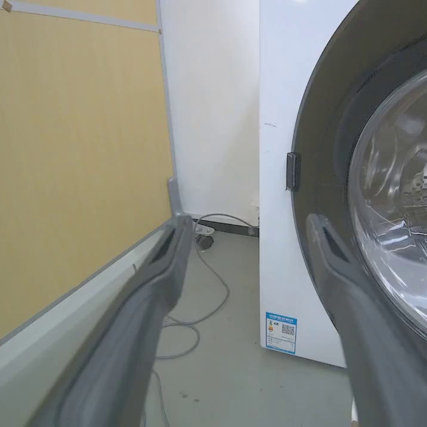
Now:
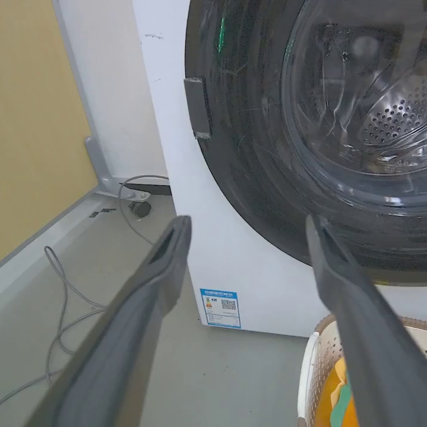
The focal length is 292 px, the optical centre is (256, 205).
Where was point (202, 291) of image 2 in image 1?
[267, 314]
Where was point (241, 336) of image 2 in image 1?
[294, 362]
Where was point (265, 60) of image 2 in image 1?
[342, 143]
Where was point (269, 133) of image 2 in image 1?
[340, 193]
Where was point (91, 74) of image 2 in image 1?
[181, 128]
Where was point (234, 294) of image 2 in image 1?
[294, 321]
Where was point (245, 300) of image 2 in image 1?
[303, 327]
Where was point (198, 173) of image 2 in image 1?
[281, 217]
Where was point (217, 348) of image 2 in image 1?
[273, 370]
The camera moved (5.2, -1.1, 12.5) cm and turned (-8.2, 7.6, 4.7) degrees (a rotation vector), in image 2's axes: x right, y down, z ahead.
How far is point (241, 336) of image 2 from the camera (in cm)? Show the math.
Match in image 1: (294, 362)
Lens distortion: small
Corrected for the turn = (294, 362) rotated by (8.2, -7.6, -4.7) degrees = (264, 309)
Shift in y = 309 - 336 = -27 px
Pixels from centre = 309 - 205 = 104 px
Depth = (focal length * move down - pixels from centre * move ahead) / shift = (292 * (-1.1) - 104 * 12.5) / (-27) = (-321.2 - 1300) / (-27) = -1621.2 / (-27) = 60.0 cm
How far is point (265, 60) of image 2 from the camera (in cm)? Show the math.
Match in image 1: (342, 143)
Lens distortion: small
Corrected for the turn = (342, 143) rotated by (8.2, -7.6, -4.7) degrees = (297, 95)
Shift in y = 95 - 60 = 35 px
Pixels from centre = 95 - 205 = -110 px
Depth = (focal length * move down - pixels from centre * move ahead) / shift = (292 * (-1.1) - (-110) * 12.5) / 35 = (-321.2 - (-1375)) / 35 = 1053.8 / 35 = 30.1 cm
